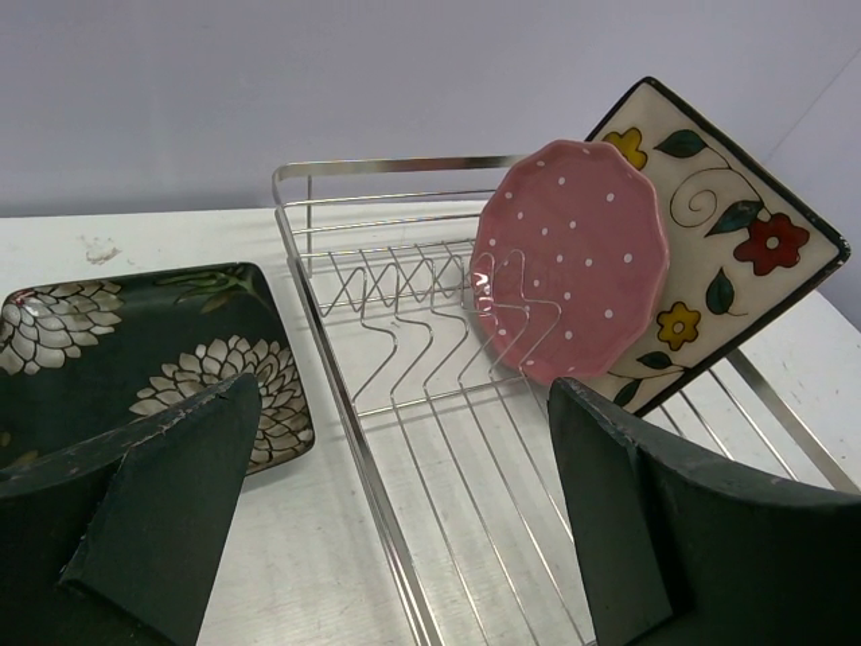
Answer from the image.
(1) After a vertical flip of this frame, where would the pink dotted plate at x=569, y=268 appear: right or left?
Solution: right
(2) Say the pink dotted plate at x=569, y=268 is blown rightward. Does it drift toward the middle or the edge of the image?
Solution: the edge
